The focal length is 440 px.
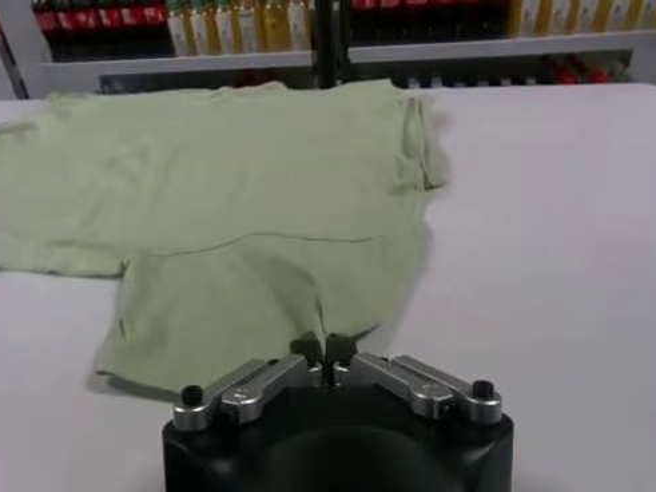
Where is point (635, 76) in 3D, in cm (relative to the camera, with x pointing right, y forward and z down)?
(85.5, 126.1, -47.0)

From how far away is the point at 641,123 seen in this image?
0.42m

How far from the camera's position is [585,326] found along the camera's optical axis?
230 mm

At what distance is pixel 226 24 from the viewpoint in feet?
4.16

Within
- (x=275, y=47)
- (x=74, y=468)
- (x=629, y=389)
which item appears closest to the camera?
(x=74, y=468)

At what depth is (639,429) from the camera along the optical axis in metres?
0.18

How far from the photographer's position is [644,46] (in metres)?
1.19

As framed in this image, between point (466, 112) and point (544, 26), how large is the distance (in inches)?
36.84

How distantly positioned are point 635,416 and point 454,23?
1226mm

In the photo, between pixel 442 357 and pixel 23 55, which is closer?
pixel 442 357

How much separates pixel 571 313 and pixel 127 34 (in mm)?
1447

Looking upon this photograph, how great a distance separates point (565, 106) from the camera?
1.521 ft

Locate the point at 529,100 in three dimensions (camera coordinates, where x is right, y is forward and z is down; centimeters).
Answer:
(21.6, 48.2, -15.5)

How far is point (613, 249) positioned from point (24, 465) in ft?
1.09

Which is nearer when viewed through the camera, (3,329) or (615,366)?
(615,366)

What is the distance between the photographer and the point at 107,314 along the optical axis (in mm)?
251

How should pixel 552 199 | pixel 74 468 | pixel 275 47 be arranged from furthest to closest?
pixel 275 47 → pixel 552 199 → pixel 74 468

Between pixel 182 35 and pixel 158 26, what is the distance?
0.264ft

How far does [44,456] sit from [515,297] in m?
0.24

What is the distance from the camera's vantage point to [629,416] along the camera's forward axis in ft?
0.62

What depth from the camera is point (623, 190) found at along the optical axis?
1.091 feet

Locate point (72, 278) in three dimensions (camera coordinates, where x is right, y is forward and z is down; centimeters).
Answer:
(-16.6, 28.1, 2.1)
